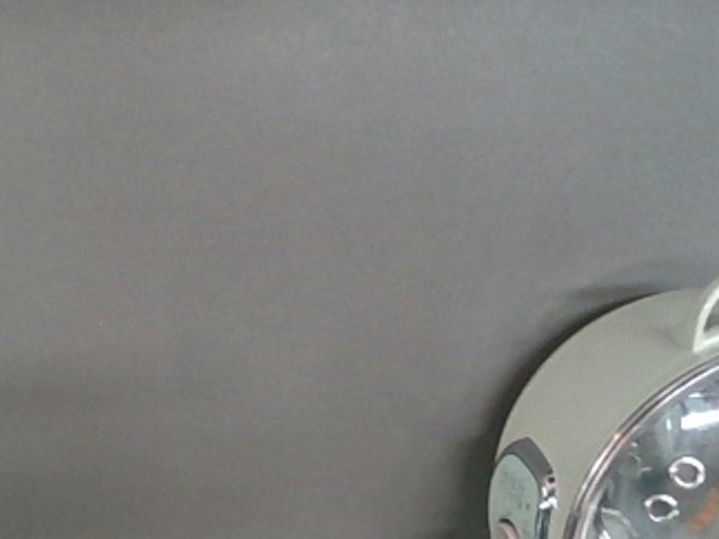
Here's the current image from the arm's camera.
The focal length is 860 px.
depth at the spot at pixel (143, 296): 52.9 centimetres
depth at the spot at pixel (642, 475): 45.9 centimetres
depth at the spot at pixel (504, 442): 54.5 centimetres
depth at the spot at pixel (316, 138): 53.2 centimetres
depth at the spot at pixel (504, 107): 54.7 centimetres
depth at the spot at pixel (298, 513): 56.7 centimetres
